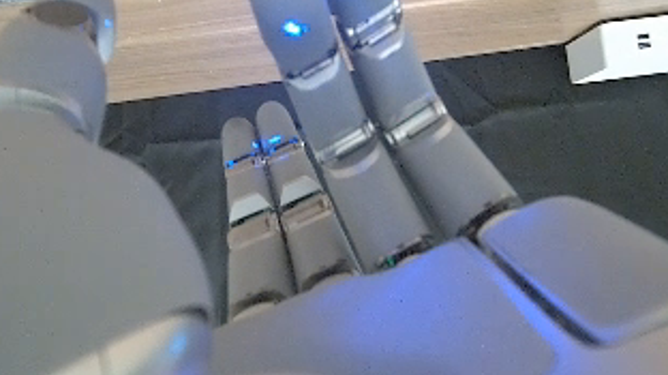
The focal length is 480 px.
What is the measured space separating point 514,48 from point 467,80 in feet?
0.197

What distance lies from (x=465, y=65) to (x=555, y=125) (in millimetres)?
119

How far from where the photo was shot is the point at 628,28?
0.481 metres

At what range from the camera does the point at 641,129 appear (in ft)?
1.792

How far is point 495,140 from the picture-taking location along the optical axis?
546 mm

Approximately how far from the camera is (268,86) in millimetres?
532

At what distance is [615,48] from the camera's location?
0.486 metres

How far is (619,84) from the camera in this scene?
21.68 inches

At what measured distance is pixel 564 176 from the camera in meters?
0.544

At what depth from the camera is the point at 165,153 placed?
1.742 ft

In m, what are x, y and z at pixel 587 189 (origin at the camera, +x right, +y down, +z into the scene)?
(0.280, 0.001, 0.542)

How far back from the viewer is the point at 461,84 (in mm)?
546

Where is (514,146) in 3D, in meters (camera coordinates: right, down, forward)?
(0.203, -0.043, 0.546)

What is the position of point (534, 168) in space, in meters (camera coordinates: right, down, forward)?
(0.223, -0.021, 0.544)
